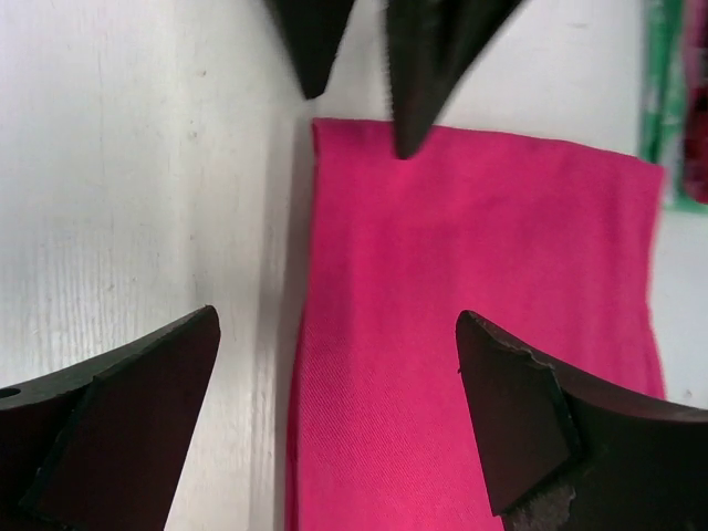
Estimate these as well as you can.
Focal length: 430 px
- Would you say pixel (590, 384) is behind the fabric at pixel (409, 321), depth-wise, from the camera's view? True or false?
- False
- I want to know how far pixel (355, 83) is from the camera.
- 261 millimetres
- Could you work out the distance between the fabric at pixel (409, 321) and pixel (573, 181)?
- 142 millimetres
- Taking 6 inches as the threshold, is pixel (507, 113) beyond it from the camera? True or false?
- True
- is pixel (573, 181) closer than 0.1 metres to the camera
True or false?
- False
